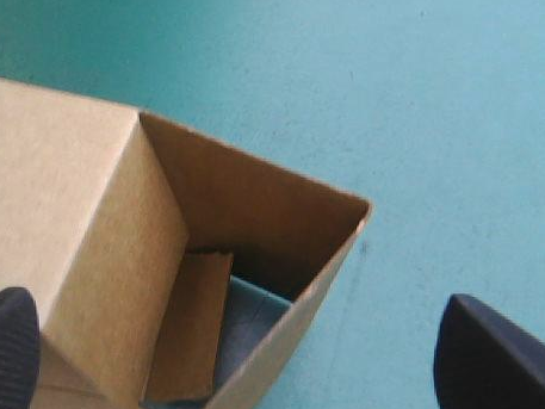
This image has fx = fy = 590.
How far away from the viewer does the spot at pixel column 534, row 169 sit (millimeters)? No need to be exact. Depth: 464 mm.
Could you check which is nearer to the camera, the spot at pixel column 29, row 394 or the spot at pixel column 404, row 104? Should be the spot at pixel column 29, row 394.
The spot at pixel column 304, row 45 and the spot at pixel column 404, row 104: distance (millimeters)? No need to be exact. Straight line: 95 mm.
So how far is the spot at pixel column 534, row 169 from the spot at pixel column 533, row 383 (millimeters)? No need to be exact. That's roughly 408 mm.
How far is the spot at pixel column 245, row 259 from where the picture was taken (millimeters)? No need to be exact. About 376 mm.
